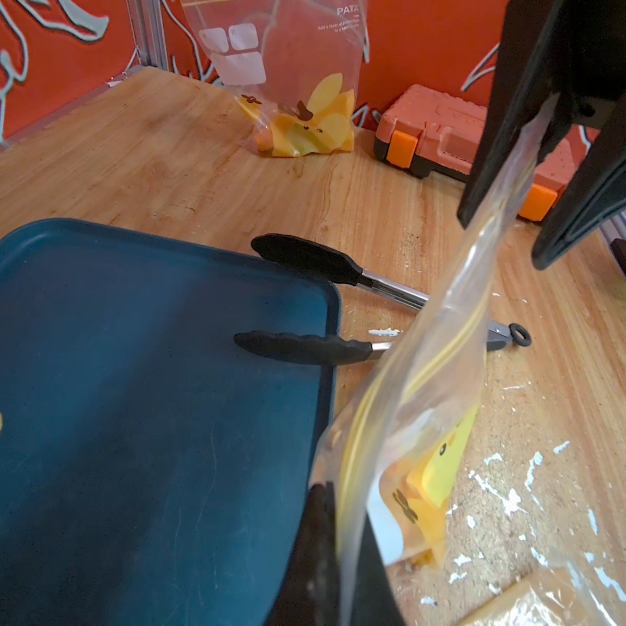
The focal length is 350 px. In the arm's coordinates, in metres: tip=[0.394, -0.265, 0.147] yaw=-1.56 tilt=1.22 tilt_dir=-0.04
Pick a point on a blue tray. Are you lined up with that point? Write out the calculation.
Blue tray: pixel (124, 514)
Where the gripper would land, going straight down: (305, 574)
Offset right in the image ≈ -0.098 m
Offset up in the image ≈ 0.022 m
Image right, in the arm's axes = (cos(yaw), sin(yaw)) = (cos(-1.56), sin(-1.56)) = (0.011, -1.000)
Image up, in the arm's axes = (-sin(yaw), cos(yaw)) = (1.000, 0.011)
Move = offset right * image right + offset up * image up = -0.098 * (0.011, -1.000) + 0.022 * (1.000, 0.011) = (0.021, 0.098) m
Target = tip + move = (0.394, -0.265) + (0.021, 0.098) = (0.415, -0.167) m
Length of the move = sqrt(0.021^2 + 0.098^2) = 0.100 m
Lined up (within 0.02 m)? 0.100 >= 0.02, so no
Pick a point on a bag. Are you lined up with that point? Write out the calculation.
Bag: pixel (284, 48)
Where the gripper would land, going straight down: (305, 574)
Offset right in the image ≈ -0.059 m
Offset up in the image ≈ 0.398 m
Image right, in the arm's axes = (cos(yaw), sin(yaw)) = (cos(-1.56), sin(-1.56)) = (0.011, -1.000)
Image up, in the arm's axes = (-sin(yaw), cos(yaw)) = (1.000, 0.011)
Move = offset right * image right + offset up * image up = -0.059 * (0.011, -1.000) + 0.398 * (1.000, 0.011) = (0.397, 0.063) m
Target = tip + move = (0.394, -0.265) + (0.397, 0.063) = (0.791, -0.202) m
Length of the move = sqrt(0.397^2 + 0.063^2) = 0.402 m
Lined up (within 0.02 m)? 0.402 >= 0.02, so no
